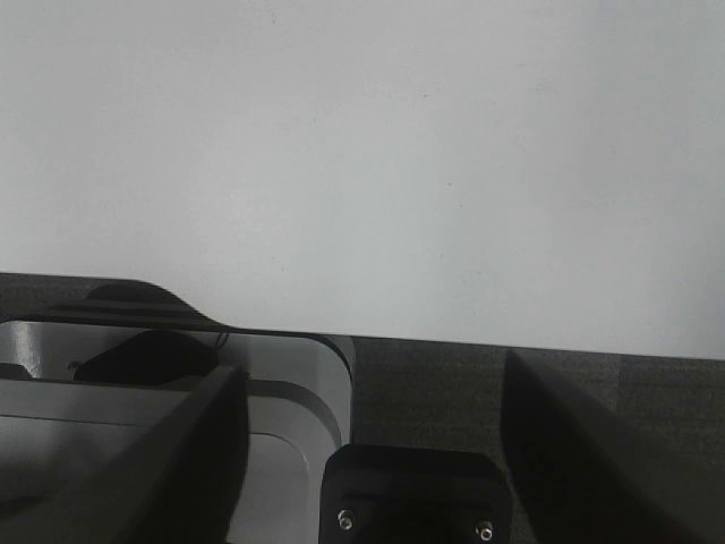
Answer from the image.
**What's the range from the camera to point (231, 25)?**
29.3cm.

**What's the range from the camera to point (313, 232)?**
31.1cm.

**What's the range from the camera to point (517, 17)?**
28.7cm.

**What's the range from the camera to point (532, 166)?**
29.9cm.

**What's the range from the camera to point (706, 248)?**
30.6cm.

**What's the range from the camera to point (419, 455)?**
33.7cm.

